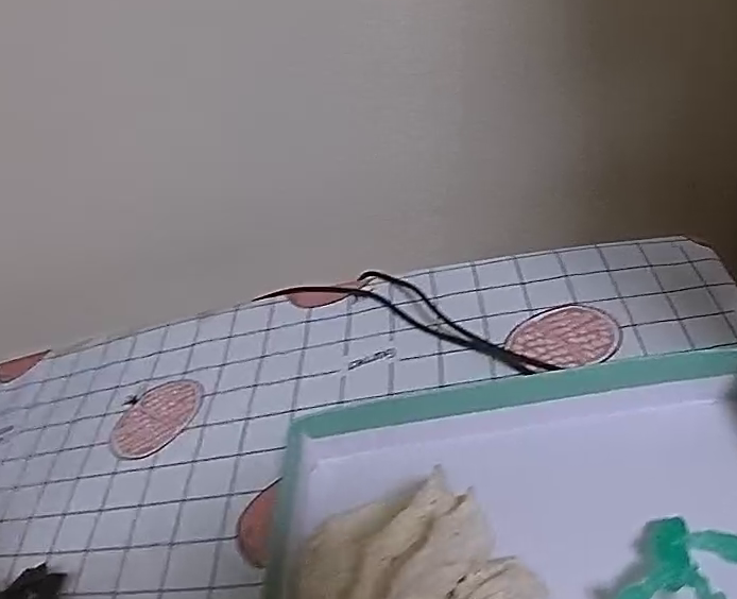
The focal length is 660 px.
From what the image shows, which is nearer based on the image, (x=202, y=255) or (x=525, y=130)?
(x=525, y=130)

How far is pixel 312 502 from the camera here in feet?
0.992

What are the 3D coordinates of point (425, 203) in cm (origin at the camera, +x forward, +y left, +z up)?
(51.4, -4.4, 7.7)

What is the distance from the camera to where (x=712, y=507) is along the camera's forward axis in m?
0.244

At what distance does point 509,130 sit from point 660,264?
15.2 centimetres

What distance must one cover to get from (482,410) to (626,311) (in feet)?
0.425

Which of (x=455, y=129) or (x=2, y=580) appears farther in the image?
(x=455, y=129)

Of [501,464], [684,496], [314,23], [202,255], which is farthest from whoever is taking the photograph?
[202,255]

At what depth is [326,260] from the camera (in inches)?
21.60

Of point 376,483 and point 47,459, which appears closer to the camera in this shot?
point 376,483

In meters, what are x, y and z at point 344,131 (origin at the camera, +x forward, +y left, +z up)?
(0.485, 0.018, 0.129)

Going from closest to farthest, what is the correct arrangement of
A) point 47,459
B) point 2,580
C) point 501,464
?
point 501,464 < point 2,580 < point 47,459

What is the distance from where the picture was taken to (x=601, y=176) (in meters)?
0.486

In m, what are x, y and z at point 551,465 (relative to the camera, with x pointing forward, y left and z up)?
(0.286, -0.085, -0.075)

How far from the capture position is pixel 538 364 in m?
0.352

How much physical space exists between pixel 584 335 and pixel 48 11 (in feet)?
1.491

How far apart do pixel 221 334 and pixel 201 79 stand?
19.5 cm

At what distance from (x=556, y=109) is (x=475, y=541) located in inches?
13.73

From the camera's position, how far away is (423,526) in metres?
0.225

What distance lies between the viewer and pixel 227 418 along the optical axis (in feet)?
1.261

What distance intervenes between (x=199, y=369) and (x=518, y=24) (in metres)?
0.329

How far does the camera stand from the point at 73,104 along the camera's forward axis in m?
0.478

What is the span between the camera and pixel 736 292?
0.365 meters
